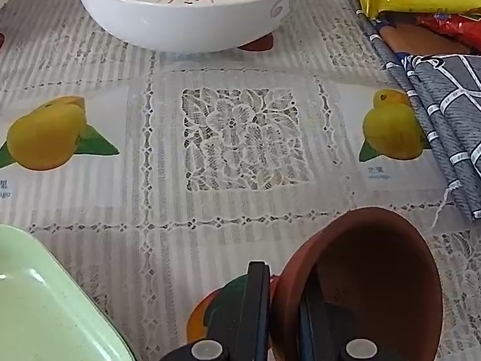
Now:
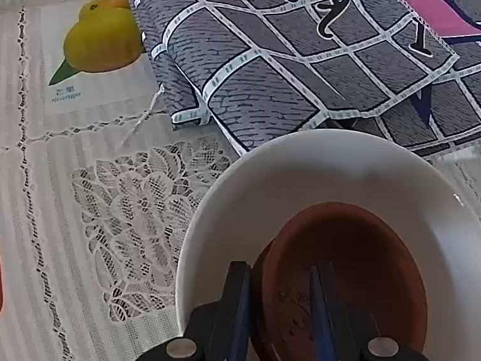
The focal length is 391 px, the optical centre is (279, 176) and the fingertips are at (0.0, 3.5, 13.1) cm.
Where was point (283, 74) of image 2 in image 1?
out of view
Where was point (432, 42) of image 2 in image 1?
out of view
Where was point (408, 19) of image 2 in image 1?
out of view
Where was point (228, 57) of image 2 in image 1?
out of view
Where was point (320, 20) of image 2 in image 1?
out of view
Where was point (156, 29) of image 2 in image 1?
[462, 142]
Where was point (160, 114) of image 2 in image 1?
[450, 205]
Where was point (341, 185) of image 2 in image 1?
out of view
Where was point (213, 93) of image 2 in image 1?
out of view
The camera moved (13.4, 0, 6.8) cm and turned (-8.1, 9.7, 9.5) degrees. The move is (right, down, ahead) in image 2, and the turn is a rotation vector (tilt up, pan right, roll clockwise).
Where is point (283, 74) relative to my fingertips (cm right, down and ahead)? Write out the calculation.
Match in image 1: out of view, so can't triangulate
Depth ≈ 15.5 cm
Right of the camera = (x − centre x) × depth / focal length = (283 − 279) × 15.5 / 391 = 0.2 cm
Down from the camera = (y − centre y) × depth / focal length = (74 − 176) × 15.5 / 391 = -4.0 cm
Offset = (right, down, depth) − fingertips = (0.2, -4.0, 15.5) − (0.0, 3.5, 13.1) = (0.2, -7.5, 2.4) cm
Would the fingertips close on that exact spot? no
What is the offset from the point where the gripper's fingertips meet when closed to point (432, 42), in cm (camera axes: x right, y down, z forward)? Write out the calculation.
Match in image 1: out of view, so can't triangulate
Depth ≈ 23.4 cm
Right of the camera ≈ 10.1 cm
Down from the camera ≈ -8.9 cm
Offset = (right, down, depth) − fingertips = (10.1, -8.9, 23.4) − (0.0, 3.5, 13.1) = (10.1, -12.4, 10.3) cm
Would the fingertips close on that exact spot? no
